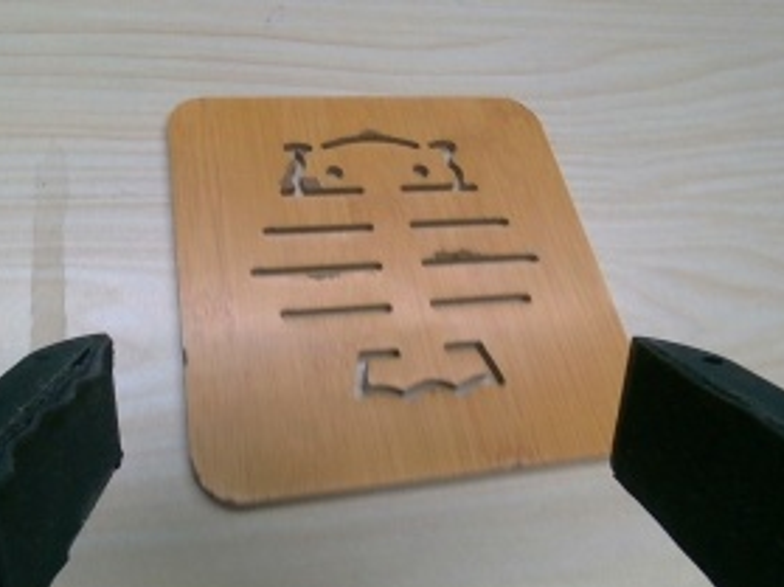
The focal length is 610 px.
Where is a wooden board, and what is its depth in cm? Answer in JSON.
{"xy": [406, 341], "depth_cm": 18.8}
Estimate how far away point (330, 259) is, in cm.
19.7
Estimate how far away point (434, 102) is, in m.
0.234
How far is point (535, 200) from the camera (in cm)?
22.0
